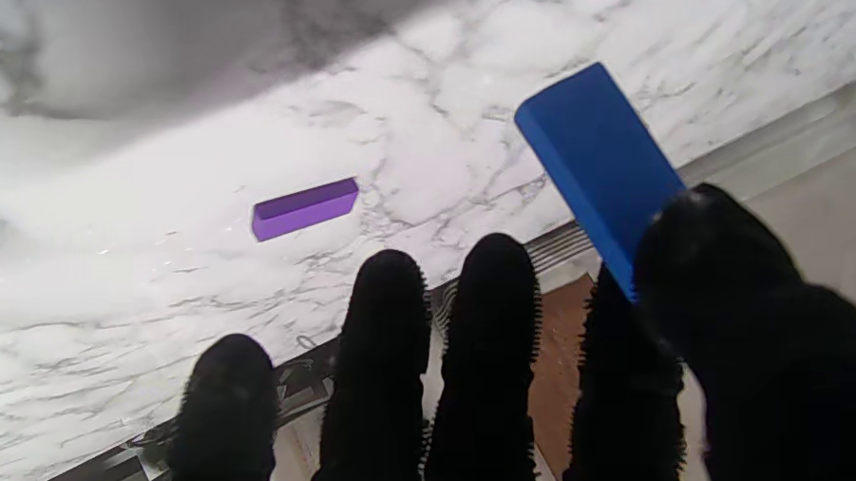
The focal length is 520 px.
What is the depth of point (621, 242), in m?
0.09
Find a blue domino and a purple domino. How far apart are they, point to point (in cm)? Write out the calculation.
Blue domino: at (599, 167), depth ≈ 8.9 cm
Purple domino: at (306, 209), depth ≈ 20.6 cm
Offset across the image ≈ 8.6 cm
Depth offset = 20.6 − 8.9 = 11.7 cm
Total distance = √(offset across the image² + depth offset²) = √(8.6² + 11.7²) = 14.5 cm
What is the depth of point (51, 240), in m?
0.15
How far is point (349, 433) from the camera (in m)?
0.10
